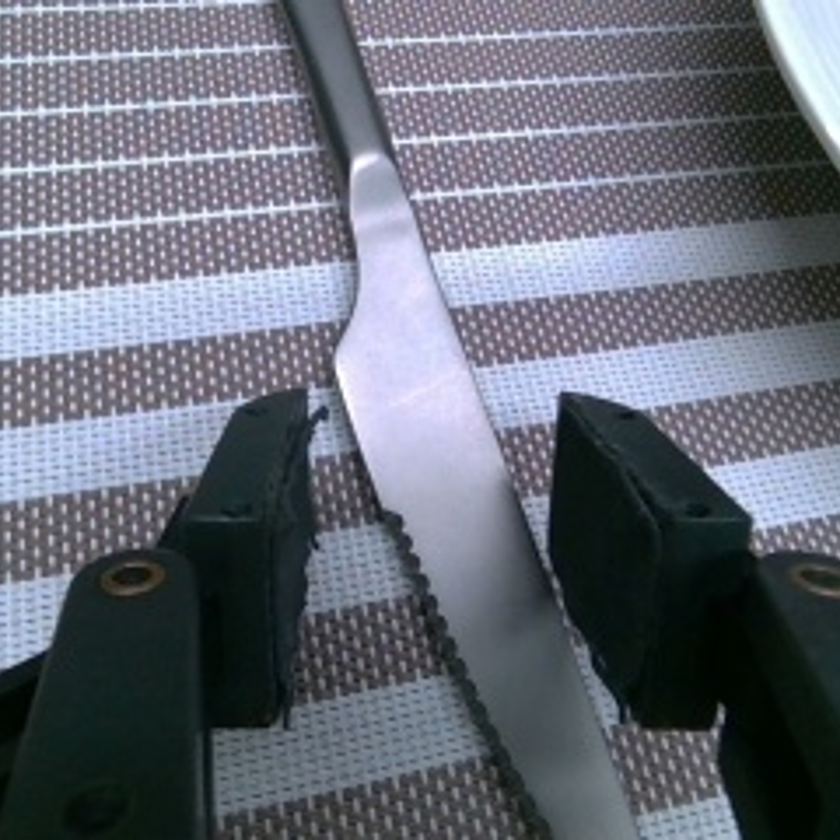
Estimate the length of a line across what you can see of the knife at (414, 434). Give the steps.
Real size ~ 2.1 cm
Edges: (361, 453), (483, 410)
Size in pixels = sqrt((483 - 361)**2 + (453 - 410)**2) = 129 px
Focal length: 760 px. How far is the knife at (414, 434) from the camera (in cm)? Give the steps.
Distance = focal length * real size / size in pixels = 760 * 2.1 / 129 = 12.4 cm
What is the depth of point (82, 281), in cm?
12.3
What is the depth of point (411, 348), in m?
0.123
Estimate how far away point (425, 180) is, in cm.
13.8
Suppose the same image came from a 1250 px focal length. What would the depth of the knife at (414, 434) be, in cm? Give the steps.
Distance = focal length * real size / size in pixels = 1250 * 2.1 / 129 = 20.3 cm
